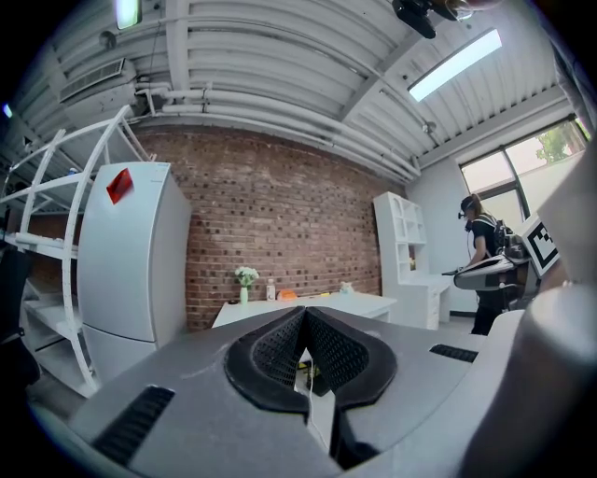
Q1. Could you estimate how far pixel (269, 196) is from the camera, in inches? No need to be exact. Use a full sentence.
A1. Pixel (269, 196) lies at roughly 51 inches from the camera.

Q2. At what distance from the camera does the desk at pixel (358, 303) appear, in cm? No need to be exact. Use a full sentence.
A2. The distance from the camera to the desk at pixel (358, 303) is 93 centimeters.

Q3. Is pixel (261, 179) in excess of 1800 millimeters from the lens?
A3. no

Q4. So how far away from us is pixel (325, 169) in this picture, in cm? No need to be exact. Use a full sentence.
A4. The distance between the lens and pixel (325, 169) is 163 centimeters.

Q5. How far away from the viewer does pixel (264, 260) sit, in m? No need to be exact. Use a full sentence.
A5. Pixel (264, 260) is at a depth of 1.18 meters.

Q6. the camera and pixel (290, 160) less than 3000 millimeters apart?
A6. yes

